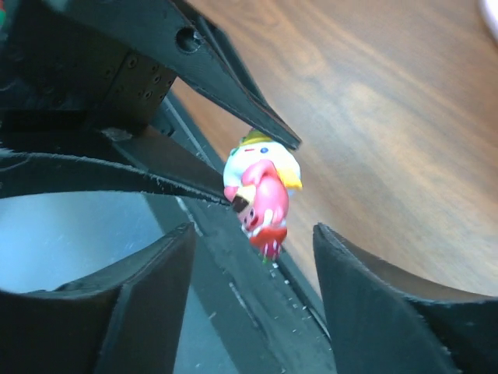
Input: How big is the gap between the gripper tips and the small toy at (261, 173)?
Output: Roughly 29 mm
